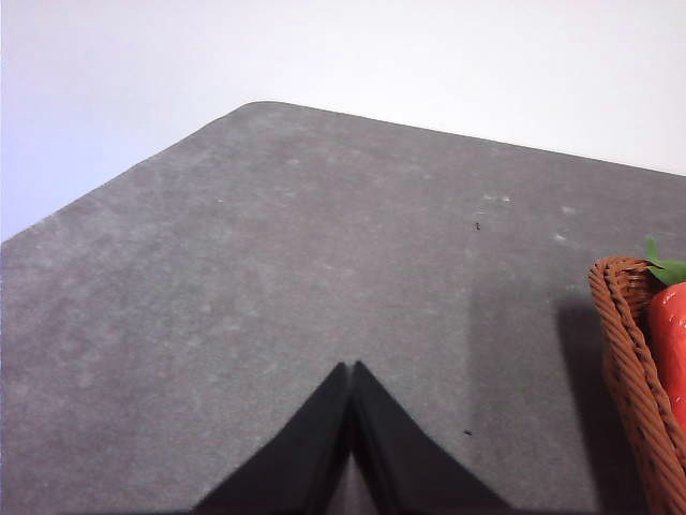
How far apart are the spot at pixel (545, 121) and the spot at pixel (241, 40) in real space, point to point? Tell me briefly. Somewhere around 45 cm.
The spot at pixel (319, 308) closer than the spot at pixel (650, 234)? yes
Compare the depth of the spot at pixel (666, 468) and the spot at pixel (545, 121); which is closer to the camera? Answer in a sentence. I'd say the spot at pixel (666, 468).
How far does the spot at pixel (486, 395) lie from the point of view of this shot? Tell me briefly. Depth: 29 cm.
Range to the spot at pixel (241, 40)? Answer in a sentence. That's 72 cm.
